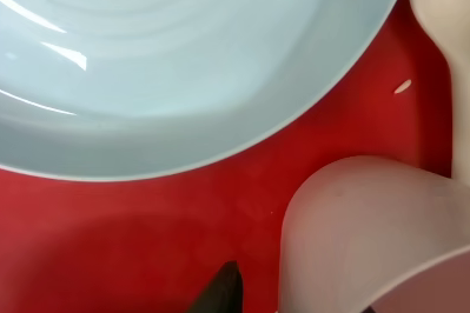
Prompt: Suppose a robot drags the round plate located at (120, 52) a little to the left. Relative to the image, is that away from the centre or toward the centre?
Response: Away from the centre.

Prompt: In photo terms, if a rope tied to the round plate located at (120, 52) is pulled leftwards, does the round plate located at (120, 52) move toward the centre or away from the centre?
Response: Away from the centre.

